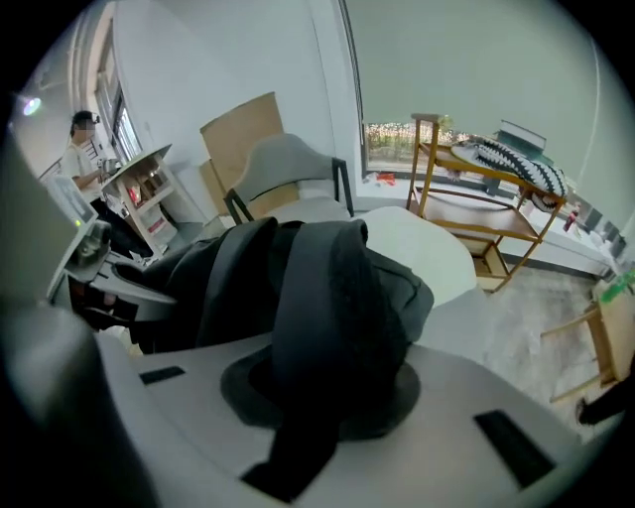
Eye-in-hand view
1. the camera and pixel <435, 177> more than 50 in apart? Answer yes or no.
No.
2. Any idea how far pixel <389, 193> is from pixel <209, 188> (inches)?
54.1 in.
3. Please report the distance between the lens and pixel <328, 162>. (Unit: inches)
24.4 in.
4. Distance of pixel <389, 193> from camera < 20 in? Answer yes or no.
No.
